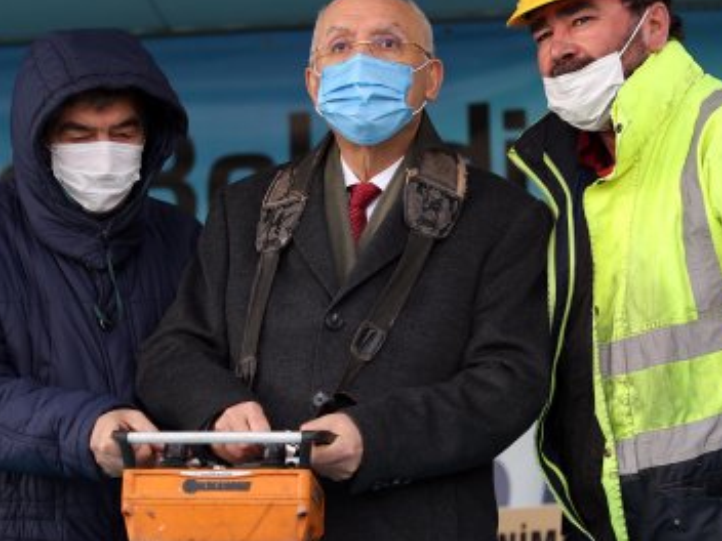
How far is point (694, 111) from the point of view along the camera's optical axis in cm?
300

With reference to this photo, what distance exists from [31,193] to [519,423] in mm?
1077

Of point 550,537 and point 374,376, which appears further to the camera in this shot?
point 550,537

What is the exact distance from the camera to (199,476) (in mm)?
2632

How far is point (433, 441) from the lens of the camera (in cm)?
278

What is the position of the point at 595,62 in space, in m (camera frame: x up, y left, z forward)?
(0.38, -0.43, 3.12)

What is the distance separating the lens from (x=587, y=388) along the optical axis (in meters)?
3.07

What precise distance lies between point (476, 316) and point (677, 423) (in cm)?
38

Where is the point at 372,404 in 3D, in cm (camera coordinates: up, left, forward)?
(-22, -2, 279)

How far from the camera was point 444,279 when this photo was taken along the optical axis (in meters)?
2.96

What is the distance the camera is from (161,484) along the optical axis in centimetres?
264

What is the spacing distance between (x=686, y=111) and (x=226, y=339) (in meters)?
0.90

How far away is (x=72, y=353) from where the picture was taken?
323cm

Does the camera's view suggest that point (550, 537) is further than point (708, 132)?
Yes

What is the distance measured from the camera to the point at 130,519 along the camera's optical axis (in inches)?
104

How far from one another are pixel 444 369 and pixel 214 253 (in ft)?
1.66

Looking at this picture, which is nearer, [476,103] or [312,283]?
[312,283]

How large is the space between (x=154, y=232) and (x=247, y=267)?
474mm

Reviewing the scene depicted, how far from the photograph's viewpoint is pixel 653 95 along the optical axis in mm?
3019

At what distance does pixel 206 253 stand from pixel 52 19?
9.77 ft

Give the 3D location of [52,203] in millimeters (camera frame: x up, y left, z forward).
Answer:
(128, 592, 3281)
